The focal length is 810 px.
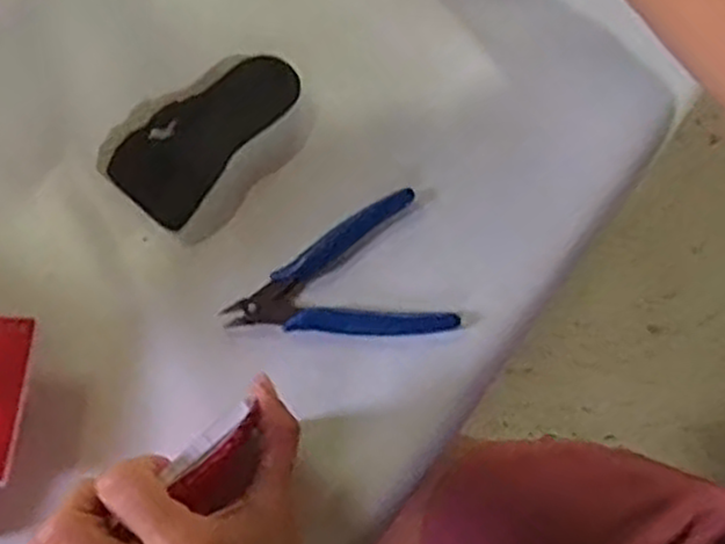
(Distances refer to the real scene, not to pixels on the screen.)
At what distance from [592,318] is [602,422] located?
0.160 metres

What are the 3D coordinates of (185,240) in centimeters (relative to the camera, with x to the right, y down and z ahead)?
(-10.0, -1.8, 45.6)

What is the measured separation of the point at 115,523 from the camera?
0.308 meters

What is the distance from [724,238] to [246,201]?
102.2 cm

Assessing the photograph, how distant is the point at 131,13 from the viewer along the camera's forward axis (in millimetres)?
524

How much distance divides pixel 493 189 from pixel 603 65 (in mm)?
107

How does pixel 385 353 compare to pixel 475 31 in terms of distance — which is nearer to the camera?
pixel 385 353

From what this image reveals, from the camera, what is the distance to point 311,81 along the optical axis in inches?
19.26

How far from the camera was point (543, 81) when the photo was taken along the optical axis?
0.492 m

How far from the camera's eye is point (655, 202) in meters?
1.313

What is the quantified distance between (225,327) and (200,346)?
17mm

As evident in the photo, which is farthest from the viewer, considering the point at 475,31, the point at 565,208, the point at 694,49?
the point at 475,31

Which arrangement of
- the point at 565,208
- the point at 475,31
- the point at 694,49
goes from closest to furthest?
the point at 694,49
the point at 565,208
the point at 475,31

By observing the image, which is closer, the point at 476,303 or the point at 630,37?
the point at 476,303

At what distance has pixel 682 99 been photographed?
1.579 ft

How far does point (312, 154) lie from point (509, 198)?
11.6 cm

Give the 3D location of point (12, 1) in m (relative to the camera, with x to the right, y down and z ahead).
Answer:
(-0.226, -0.174, 0.519)

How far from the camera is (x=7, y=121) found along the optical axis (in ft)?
1.590

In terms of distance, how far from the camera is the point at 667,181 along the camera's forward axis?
128.9cm

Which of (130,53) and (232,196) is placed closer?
(232,196)

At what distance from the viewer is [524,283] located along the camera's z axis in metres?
0.445

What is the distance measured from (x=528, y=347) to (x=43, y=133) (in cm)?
90.5

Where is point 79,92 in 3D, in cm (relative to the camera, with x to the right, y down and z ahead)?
(-17.6, -11.2, 50.2)
